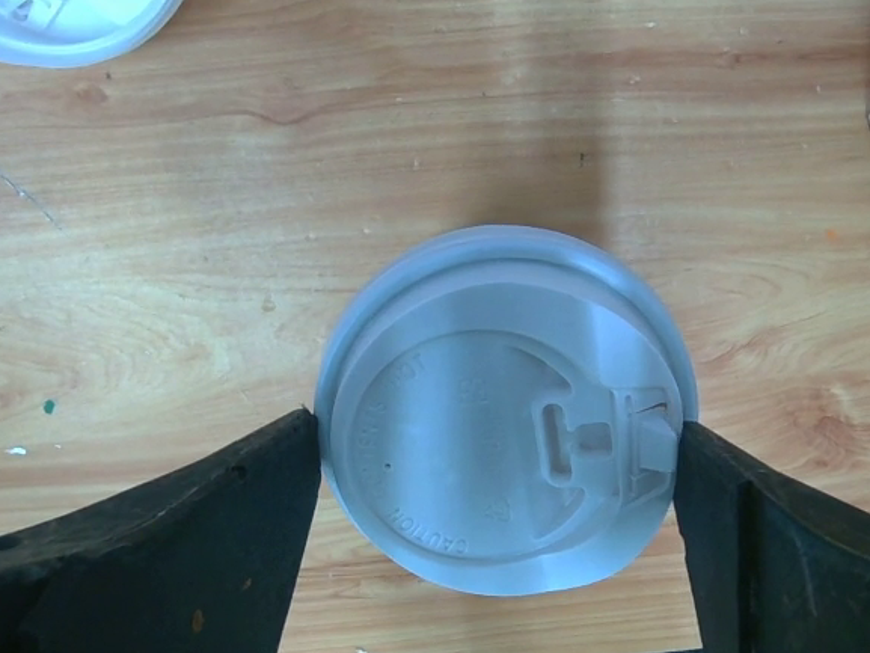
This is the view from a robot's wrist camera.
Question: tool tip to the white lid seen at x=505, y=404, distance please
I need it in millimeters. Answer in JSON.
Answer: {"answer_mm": 17}

